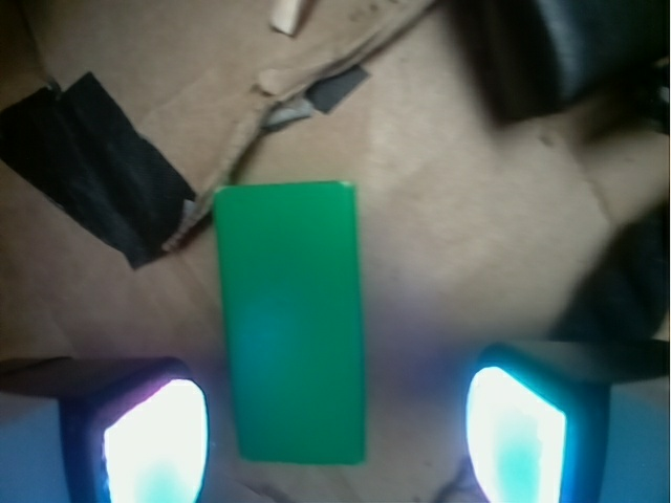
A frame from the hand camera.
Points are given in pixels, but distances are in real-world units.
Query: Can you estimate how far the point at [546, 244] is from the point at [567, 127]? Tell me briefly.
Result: Just about 28 mm.
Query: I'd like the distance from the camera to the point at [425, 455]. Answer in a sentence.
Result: The depth is 87 mm.
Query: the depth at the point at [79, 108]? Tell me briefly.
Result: About 86 mm.
